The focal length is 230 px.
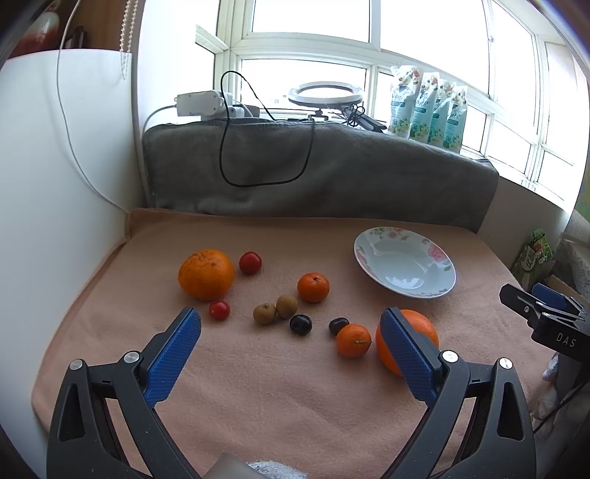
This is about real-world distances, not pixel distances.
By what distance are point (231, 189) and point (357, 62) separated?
39.12 inches

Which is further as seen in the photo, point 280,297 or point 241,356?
point 280,297

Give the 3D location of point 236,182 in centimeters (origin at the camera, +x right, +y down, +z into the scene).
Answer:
(-10.0, -11.4, 39.6)

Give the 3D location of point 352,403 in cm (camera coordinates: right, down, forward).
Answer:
(5.9, 15.1, 17.1)

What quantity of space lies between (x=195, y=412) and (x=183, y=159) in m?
0.409

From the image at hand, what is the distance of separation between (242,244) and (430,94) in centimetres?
62.4

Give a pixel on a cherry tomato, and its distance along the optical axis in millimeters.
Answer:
(250,263), 317 millimeters

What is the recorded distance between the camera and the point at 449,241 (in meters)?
0.414

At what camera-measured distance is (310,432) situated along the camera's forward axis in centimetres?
14.8

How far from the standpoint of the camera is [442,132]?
19.02 inches

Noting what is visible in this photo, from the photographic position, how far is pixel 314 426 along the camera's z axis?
6.00 inches

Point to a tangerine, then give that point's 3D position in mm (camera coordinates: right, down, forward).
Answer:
(313, 287), at (28, 53, 273)

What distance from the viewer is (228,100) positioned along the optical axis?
0.354 metres

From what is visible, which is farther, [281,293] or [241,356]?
[281,293]

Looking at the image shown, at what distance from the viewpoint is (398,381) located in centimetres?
18.7

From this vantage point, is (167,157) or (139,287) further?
(167,157)

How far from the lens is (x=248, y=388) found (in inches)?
7.23

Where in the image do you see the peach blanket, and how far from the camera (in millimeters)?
(280,398), 177 millimeters

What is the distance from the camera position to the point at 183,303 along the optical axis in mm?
266

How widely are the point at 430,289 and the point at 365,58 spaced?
1.109 m
